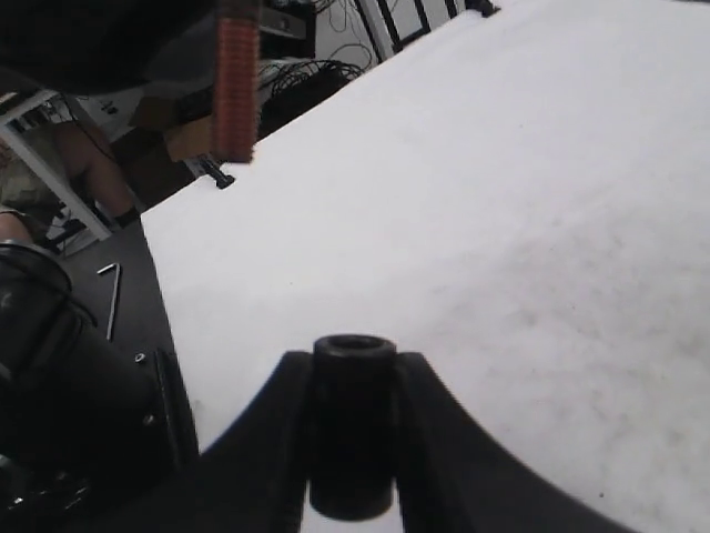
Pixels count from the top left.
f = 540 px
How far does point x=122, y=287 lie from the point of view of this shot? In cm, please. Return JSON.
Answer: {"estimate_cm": 58.5}
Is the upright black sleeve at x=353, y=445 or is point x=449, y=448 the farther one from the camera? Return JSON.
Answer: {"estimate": "upright black sleeve at x=353, y=445"}
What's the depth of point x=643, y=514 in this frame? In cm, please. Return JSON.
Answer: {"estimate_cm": 26.0}
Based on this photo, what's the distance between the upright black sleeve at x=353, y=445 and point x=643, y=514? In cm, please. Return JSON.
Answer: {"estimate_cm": 22.8}
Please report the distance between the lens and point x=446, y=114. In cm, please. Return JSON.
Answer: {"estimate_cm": 58.0}
